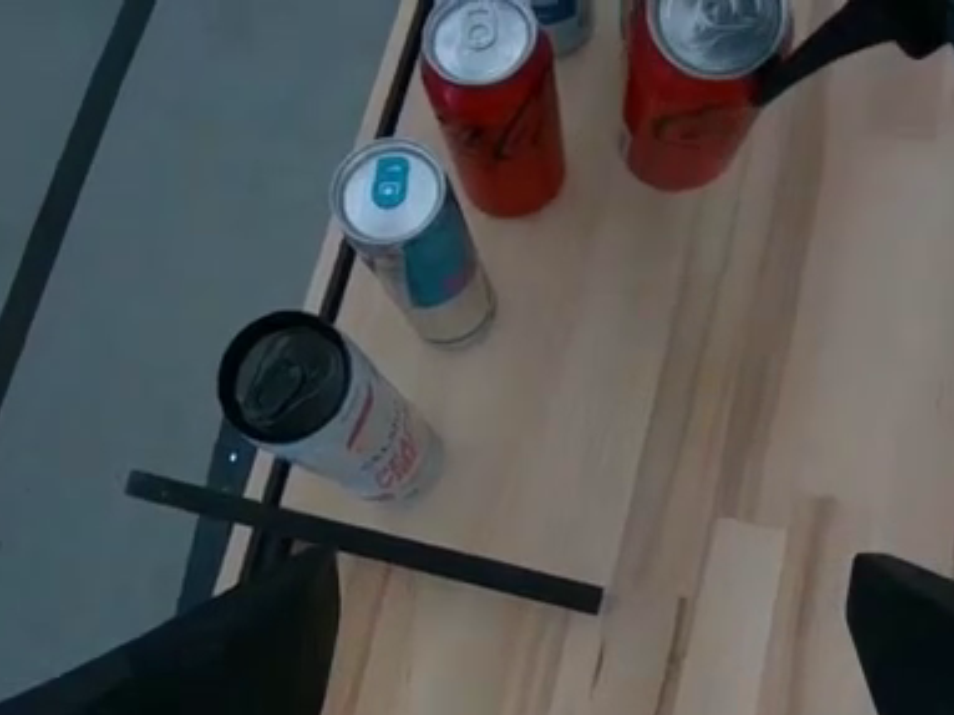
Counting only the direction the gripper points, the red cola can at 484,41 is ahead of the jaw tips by 321 mm.
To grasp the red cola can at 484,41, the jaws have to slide left.
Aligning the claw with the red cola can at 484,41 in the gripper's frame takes 39 mm left and 110 mm up.
